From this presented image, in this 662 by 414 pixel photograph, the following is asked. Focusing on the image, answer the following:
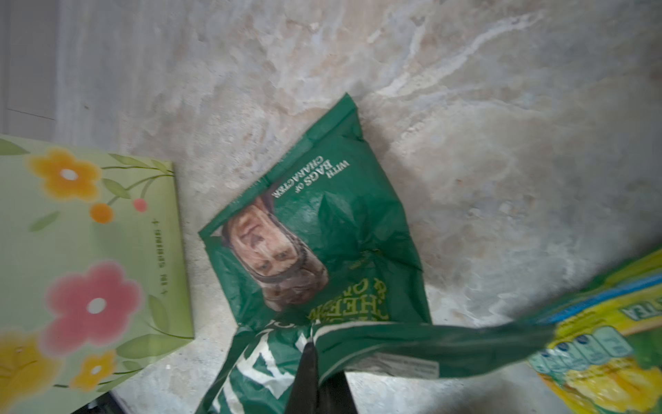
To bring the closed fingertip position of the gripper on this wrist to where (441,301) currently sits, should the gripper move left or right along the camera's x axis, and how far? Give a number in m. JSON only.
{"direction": "right", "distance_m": 0.088}

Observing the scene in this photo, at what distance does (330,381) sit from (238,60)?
27.1 cm

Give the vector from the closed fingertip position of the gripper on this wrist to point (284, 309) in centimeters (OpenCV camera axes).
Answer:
(-2.9, 1.9, 10.3)

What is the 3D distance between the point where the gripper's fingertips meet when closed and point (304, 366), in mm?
17

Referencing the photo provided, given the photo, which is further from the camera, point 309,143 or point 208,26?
point 208,26

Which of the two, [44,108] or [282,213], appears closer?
[282,213]

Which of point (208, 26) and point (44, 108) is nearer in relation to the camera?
point (208, 26)

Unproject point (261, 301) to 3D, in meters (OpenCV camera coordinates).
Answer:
(-0.053, 0.068, 0.213)

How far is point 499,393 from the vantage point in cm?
15.3

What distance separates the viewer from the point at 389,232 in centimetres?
16.6

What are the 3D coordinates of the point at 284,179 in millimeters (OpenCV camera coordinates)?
(-29, -32, 193)

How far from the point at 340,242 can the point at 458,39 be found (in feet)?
0.492

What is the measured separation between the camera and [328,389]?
0.069m

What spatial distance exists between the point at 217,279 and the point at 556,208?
278 millimetres

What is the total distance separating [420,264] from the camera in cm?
16.4

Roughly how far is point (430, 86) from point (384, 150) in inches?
1.94

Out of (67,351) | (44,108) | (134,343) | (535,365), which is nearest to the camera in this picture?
(535,365)

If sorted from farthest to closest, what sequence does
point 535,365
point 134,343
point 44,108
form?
point 44,108 → point 134,343 → point 535,365

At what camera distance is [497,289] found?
150 millimetres

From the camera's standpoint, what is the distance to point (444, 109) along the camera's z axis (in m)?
0.157

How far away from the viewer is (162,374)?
13.02 inches

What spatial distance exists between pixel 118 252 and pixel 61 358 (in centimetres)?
8.6

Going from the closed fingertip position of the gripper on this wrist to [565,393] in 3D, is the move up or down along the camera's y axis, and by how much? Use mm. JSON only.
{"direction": "down", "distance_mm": 33}

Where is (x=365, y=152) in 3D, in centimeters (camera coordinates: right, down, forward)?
(3.4, -4.7, 16.9)

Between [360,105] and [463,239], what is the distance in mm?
120

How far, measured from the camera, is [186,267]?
0.292 m

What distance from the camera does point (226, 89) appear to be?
245 mm
